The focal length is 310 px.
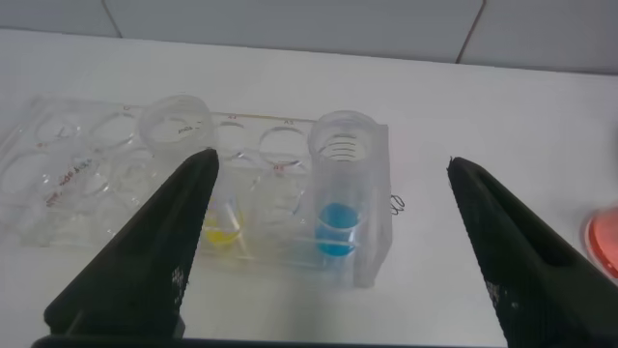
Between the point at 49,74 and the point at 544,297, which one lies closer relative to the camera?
the point at 544,297

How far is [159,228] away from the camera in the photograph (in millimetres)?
82

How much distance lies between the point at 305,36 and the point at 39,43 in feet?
1.063

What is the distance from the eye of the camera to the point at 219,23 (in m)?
0.349

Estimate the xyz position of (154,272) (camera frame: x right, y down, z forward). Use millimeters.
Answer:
(-36, 22, 74)

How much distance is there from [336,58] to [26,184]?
0.320 m

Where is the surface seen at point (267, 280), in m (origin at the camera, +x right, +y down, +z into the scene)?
(-0.027, 0.071, 0.214)

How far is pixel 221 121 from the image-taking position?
11.86 inches

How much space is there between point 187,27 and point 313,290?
1.048 ft

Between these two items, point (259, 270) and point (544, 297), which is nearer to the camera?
point (544, 297)

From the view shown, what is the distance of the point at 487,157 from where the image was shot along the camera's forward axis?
27.6cm

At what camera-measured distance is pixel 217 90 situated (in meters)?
0.327

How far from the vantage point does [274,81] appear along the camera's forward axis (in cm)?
33.4

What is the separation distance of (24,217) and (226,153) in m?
0.164

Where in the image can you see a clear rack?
(86, 184)

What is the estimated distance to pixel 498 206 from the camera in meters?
0.092

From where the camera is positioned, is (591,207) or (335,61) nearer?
(591,207)

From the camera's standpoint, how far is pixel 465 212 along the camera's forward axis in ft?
0.348
